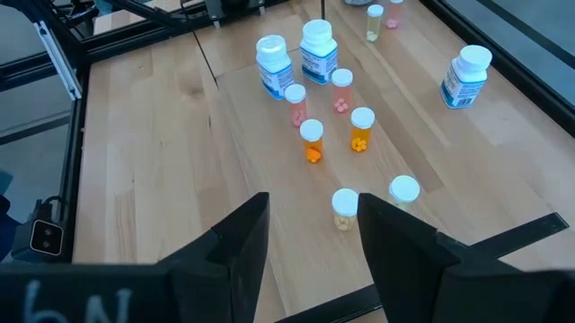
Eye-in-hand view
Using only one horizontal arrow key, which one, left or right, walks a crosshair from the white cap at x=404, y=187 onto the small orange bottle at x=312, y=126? left
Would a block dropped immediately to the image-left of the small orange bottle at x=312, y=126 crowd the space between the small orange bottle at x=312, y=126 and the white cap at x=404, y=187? no
